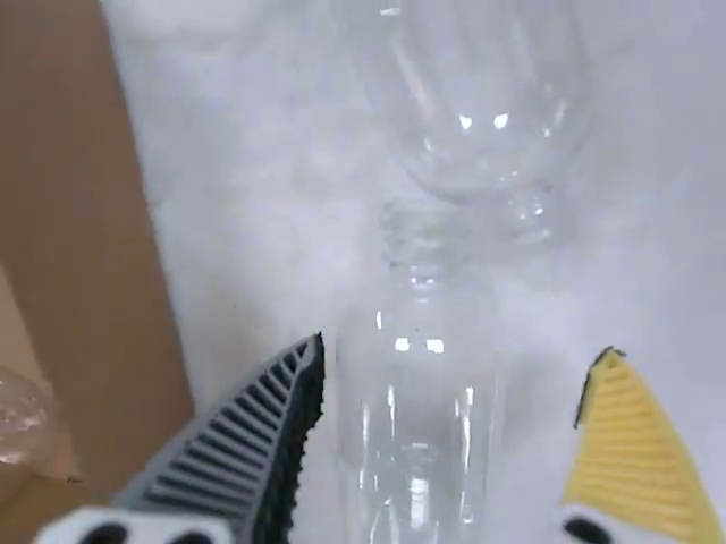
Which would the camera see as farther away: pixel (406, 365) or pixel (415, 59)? The farther one is pixel (406, 365).
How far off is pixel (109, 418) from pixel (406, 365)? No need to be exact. About 8 cm.
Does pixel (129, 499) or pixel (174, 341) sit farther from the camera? My answer is pixel (174, 341).
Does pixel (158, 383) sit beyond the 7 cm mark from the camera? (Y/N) Y
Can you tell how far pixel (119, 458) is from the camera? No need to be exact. Somewhere near 13 cm.
